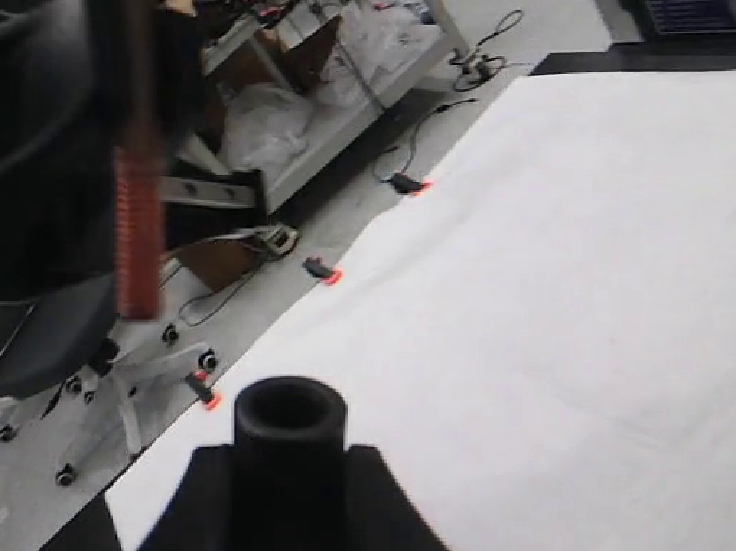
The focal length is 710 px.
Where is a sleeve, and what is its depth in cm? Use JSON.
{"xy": [289, 508], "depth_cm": 10.4}
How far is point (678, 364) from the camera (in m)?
0.381
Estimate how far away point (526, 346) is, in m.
0.457
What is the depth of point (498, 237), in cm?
55.3
